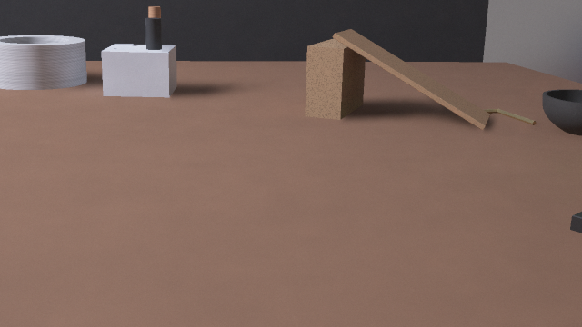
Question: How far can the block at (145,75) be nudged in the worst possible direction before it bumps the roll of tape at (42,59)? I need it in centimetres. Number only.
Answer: 3.8

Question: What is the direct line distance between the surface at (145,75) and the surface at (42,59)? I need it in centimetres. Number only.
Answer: 12.0

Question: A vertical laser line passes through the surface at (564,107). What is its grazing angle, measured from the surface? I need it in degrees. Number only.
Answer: 5

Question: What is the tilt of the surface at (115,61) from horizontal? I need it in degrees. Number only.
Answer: 90

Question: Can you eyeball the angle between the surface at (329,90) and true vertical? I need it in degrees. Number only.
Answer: 0

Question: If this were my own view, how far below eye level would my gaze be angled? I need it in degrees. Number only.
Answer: 15

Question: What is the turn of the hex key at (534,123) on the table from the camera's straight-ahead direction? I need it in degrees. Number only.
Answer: 19

